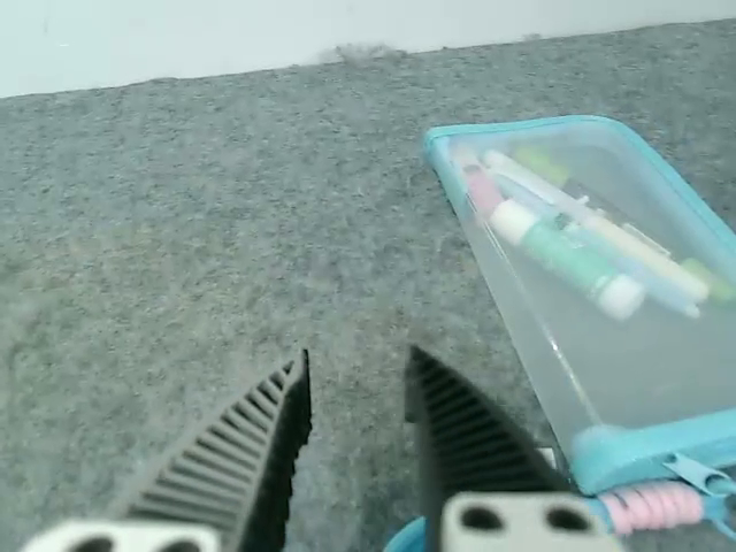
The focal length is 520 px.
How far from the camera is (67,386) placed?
0.23m

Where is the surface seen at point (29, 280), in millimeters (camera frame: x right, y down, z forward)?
(-176, 2, 273)

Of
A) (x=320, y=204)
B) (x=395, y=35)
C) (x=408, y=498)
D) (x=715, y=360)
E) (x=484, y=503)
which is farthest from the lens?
(x=395, y=35)

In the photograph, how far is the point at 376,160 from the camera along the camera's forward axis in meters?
0.33

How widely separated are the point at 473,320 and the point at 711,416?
0.325 feet

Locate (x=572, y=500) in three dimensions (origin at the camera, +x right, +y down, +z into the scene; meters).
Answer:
(0.031, 0.034, 0.078)

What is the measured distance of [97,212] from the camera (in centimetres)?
30.8

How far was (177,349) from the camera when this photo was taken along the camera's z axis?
0.24 metres

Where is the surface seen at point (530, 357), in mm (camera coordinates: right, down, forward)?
(73, 36, 232)

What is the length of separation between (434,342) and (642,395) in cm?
8.9

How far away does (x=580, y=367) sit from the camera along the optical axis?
228 mm

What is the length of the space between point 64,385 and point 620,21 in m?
0.47

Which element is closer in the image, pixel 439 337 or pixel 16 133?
pixel 439 337

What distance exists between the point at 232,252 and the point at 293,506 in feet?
0.46

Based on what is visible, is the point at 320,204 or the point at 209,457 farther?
the point at 320,204

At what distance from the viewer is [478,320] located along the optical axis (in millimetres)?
246

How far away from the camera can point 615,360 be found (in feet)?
0.75

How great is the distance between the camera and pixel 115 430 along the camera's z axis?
0.702 ft

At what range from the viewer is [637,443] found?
186 mm

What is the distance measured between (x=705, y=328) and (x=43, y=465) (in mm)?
290

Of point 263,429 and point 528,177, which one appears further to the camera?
point 528,177

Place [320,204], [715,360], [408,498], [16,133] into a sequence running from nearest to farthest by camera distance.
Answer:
[408,498] < [715,360] < [320,204] < [16,133]

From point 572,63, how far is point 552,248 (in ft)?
0.69
